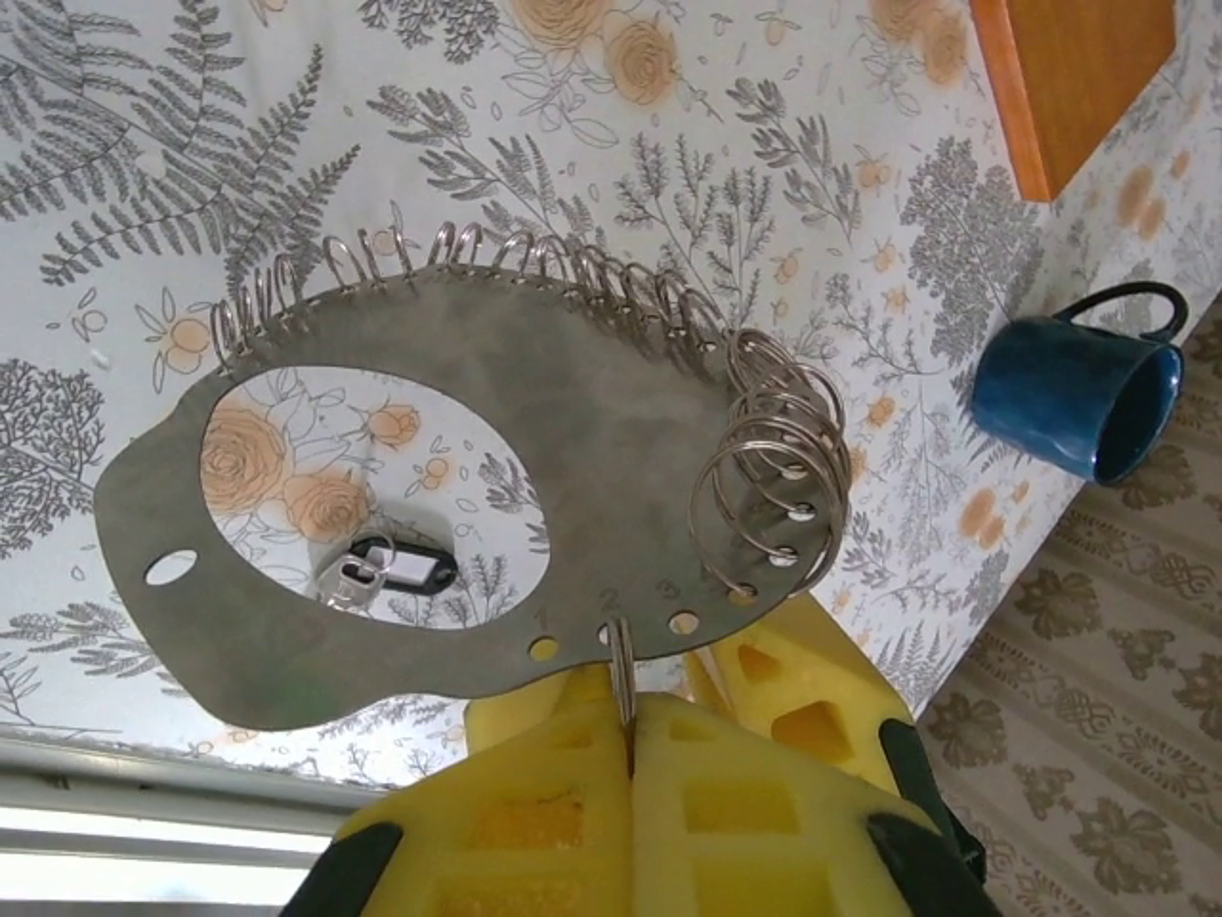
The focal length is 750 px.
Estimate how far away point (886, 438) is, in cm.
45.1
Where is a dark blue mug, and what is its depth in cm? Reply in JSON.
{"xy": [1079, 396], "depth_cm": 41.7}
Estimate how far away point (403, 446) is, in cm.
28.0
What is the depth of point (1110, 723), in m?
0.599
